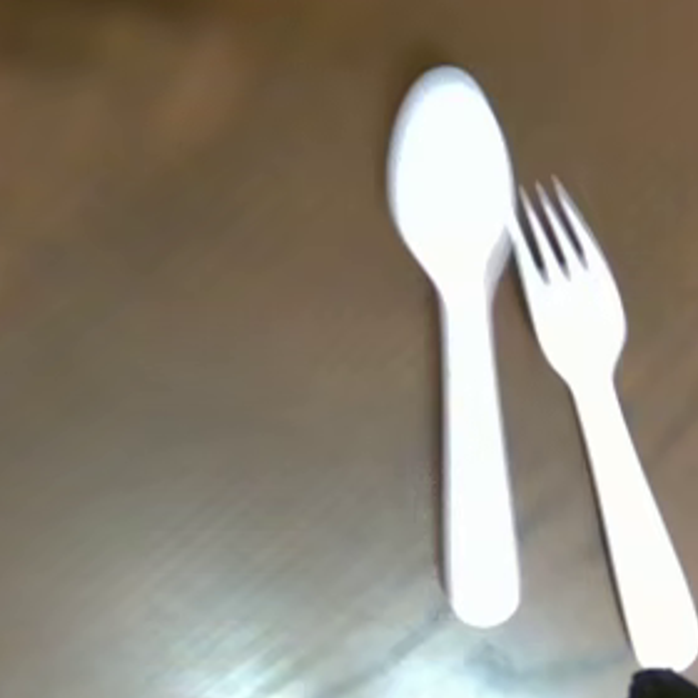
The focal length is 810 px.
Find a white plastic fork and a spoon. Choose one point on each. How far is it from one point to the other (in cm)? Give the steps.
White plastic fork: pixel (567, 280), depth ≈ 23.1 cm
Spoon: pixel (449, 180), depth ≈ 22.4 cm
Gap in the image plane ≈ 4.4 cm
Depth gap = 23.1 − 22.4 = 0.7 cm
Total distance = √(gap in the image plane² + depth gap²) = √(4.4² + 0.7²) = 4.5 cm
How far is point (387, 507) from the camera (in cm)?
24.6
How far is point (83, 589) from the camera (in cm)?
24.5
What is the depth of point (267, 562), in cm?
24.7
